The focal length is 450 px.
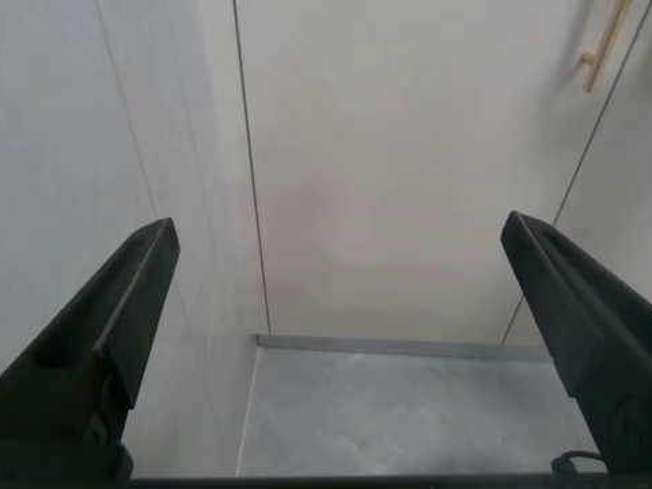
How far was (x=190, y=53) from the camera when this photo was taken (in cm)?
46.5

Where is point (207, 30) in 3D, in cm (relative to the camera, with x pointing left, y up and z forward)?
(13.4, 24.1, 49.5)

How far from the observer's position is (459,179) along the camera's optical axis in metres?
0.627

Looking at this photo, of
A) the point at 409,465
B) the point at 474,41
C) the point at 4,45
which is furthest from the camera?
the point at 409,465

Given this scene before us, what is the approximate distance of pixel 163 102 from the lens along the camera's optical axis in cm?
40.8

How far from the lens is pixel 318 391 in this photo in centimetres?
78.4

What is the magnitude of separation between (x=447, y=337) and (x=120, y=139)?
705 mm

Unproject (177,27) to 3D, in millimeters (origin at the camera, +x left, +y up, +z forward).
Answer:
(146, 212, 428)

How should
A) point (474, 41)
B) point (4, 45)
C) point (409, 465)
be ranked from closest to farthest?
point (4, 45), point (474, 41), point (409, 465)

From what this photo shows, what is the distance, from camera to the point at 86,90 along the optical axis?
0.950ft

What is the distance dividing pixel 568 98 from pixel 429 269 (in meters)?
0.315

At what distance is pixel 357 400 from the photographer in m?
0.784

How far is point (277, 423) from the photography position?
0.732m

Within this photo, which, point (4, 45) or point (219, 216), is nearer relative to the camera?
point (4, 45)

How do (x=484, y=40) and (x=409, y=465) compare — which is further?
(x=409, y=465)

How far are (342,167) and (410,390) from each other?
445 mm

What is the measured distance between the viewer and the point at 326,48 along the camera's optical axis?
508 mm

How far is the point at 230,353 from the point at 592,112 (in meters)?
0.586

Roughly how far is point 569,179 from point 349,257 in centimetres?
33.3

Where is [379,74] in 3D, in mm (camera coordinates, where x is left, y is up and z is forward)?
(-63, 202, 529)

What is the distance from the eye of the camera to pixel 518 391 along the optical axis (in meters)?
0.840

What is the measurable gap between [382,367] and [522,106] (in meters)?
0.512

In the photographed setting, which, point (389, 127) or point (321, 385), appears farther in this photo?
point (321, 385)
